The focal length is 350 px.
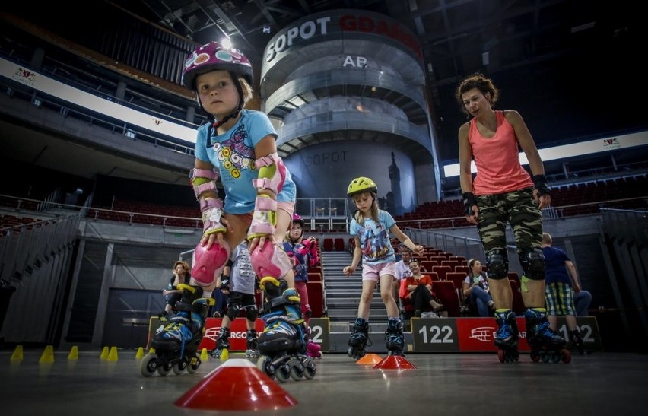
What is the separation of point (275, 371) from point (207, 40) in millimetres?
27036

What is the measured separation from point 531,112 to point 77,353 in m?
33.5

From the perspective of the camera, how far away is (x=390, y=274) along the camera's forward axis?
390cm

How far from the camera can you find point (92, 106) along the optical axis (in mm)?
18422

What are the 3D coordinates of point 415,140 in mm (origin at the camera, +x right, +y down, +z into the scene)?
(5042, -3724, 19281)

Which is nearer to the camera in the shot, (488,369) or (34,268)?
(488,369)

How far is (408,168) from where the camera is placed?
799 inches

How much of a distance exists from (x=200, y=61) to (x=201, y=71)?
0.07 m

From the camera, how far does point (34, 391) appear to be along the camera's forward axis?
4.42 ft

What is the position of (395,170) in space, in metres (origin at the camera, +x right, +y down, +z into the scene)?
(3.94, -2.04, 19.22)

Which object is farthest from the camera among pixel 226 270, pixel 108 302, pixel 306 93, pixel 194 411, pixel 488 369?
pixel 306 93

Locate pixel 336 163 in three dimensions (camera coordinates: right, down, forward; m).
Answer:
(0.67, -2.36, 18.75)

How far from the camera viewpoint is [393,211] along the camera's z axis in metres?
18.4

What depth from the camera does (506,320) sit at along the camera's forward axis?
2812 millimetres

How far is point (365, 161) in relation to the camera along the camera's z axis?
61.7 feet

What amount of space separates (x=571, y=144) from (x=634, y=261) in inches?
911

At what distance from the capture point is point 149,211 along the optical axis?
19.9m

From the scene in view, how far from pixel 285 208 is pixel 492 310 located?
239 inches

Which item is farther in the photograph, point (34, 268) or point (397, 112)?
point (397, 112)

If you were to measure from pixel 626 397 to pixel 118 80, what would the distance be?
2632 centimetres

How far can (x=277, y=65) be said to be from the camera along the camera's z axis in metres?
20.3

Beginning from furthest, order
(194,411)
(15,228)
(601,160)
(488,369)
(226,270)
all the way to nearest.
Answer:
(601,160), (15,228), (226,270), (488,369), (194,411)

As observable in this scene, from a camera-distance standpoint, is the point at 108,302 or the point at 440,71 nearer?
the point at 108,302
